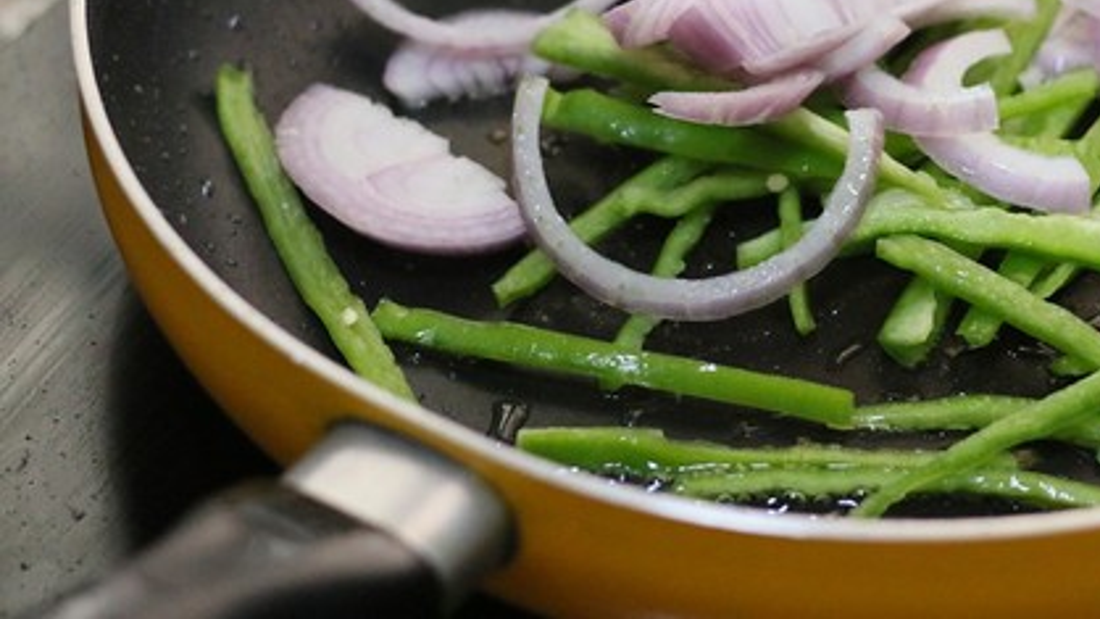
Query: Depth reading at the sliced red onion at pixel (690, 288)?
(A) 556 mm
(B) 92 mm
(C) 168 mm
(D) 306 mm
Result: A
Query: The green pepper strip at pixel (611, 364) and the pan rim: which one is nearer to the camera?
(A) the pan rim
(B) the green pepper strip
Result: A
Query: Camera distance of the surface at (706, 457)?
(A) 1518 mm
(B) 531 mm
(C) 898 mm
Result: B
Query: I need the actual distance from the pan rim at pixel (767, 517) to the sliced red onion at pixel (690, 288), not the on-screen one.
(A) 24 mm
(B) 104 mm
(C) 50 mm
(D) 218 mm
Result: B
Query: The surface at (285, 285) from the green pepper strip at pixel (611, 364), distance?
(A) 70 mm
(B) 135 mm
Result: A
